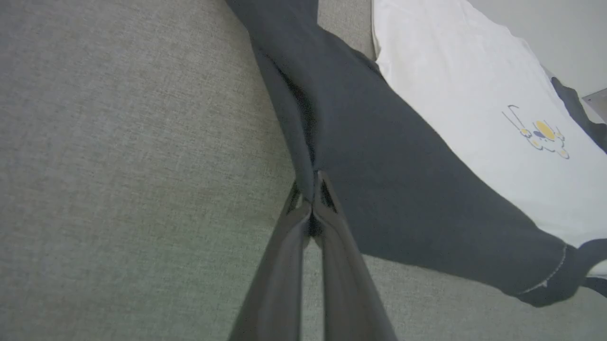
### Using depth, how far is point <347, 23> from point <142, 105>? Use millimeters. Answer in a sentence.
The straight-line distance between point <347, 23> and point <142, 105> is 173 millimeters.

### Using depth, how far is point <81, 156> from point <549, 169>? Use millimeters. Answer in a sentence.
The straight-line distance between point <81, 156> and point <549, 169> is 435 millimeters.

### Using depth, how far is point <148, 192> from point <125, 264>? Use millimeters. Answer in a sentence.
The straight-line distance between point <148, 192> and point <125, 264> is 39 millimeters.

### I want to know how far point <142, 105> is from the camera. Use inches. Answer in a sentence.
Point <142, 105> appears at a camera distance of 5.2 inches.

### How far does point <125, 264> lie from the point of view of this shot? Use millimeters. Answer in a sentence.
The range from the camera to point <125, 264> is 116 millimeters.

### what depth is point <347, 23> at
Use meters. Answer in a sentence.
Relative to the camera, point <347, 23> sits at a depth of 0.202 meters.

